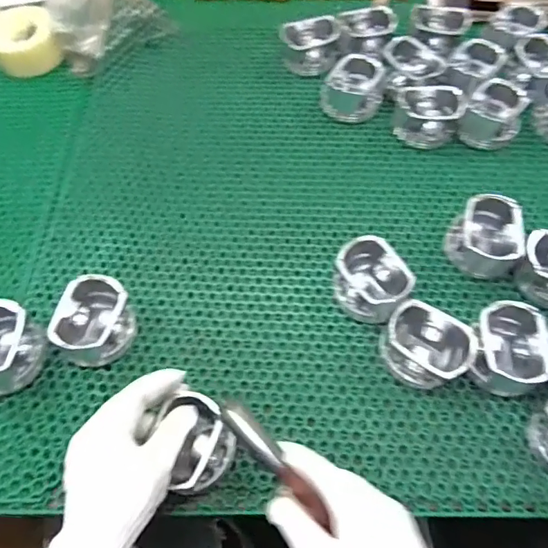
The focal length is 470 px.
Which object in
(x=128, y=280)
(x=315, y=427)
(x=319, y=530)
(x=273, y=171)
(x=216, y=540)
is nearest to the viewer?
(x=319, y=530)

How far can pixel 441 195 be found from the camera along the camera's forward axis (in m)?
0.558

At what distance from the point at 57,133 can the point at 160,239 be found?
229 mm

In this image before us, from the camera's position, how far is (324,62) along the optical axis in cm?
65.8

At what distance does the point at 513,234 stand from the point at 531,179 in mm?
129

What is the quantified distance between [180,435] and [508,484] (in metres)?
0.285

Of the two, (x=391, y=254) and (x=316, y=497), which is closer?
(x=316, y=497)

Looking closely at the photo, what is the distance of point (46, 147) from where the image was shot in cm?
61.1

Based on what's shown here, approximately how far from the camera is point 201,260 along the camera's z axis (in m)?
0.522

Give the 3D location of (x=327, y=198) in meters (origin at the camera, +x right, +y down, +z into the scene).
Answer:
(0.063, -0.089, 0.561)

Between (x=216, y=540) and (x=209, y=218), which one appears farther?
(x=216, y=540)

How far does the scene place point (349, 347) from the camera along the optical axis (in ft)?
1.543

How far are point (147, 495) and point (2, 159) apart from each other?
18.70 inches

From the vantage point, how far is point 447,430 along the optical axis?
433mm

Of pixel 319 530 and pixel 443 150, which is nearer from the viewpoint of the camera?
pixel 319 530

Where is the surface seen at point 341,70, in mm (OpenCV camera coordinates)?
(86, -258, 603)

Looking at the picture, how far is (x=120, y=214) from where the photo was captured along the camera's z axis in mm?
553

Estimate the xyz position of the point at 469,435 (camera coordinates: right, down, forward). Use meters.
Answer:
(0.177, 0.147, 0.430)

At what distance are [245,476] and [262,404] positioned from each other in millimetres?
64

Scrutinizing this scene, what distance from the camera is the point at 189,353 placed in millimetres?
473

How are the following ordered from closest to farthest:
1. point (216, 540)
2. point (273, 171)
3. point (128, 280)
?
point (128, 280), point (273, 171), point (216, 540)

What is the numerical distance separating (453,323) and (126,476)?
306mm

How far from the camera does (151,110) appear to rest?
2.079 feet
